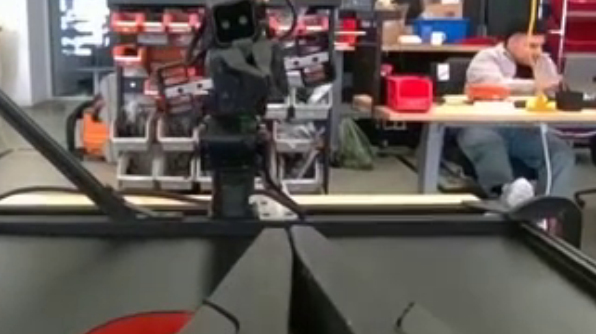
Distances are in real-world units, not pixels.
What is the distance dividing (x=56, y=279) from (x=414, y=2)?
4470 mm

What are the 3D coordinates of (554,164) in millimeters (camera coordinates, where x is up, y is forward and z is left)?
(17, 2967, -1191)

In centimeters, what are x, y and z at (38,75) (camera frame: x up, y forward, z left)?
(81.2, 501.3, 229.9)

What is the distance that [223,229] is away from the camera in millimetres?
761

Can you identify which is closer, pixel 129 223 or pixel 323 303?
pixel 323 303

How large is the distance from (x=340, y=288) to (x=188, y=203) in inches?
30.41

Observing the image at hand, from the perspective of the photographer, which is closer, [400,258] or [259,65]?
[259,65]

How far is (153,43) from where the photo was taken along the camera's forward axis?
7.680 ft

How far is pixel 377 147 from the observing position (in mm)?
4517

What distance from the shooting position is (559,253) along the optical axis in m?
0.726

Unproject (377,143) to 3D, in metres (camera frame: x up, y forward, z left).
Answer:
(0.176, 4.527, -0.571)

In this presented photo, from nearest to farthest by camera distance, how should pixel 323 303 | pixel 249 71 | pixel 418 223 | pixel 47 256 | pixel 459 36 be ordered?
pixel 323 303 < pixel 249 71 < pixel 47 256 < pixel 418 223 < pixel 459 36

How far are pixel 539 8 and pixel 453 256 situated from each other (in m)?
4.775

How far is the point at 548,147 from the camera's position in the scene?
115.94 inches

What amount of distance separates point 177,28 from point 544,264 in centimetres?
188.6

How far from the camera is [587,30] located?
15.870ft

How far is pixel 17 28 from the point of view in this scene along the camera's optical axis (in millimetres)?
4865

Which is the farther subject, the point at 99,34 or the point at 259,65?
the point at 99,34

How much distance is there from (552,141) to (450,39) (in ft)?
4.926

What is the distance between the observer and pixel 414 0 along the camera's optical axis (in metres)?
4.717

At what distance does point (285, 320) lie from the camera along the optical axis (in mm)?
70

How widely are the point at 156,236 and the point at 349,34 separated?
208.1 cm

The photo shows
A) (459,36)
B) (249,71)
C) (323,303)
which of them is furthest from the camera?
(459,36)
